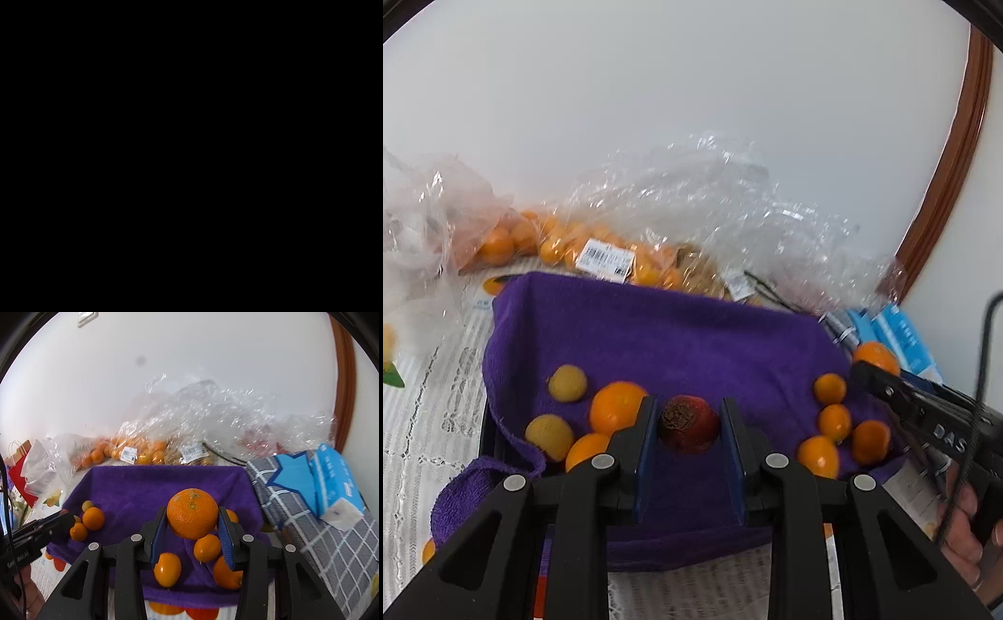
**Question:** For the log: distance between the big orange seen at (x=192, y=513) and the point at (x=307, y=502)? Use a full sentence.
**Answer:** The distance separating the big orange seen at (x=192, y=513) and the point at (x=307, y=502) is roughly 19.4 cm.

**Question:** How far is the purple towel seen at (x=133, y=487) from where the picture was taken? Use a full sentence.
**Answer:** Relative to the camera, the purple towel seen at (x=133, y=487) sits at a depth of 26.9 cm.

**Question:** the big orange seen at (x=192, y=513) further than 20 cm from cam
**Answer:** No.

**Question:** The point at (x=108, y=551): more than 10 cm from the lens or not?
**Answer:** No.

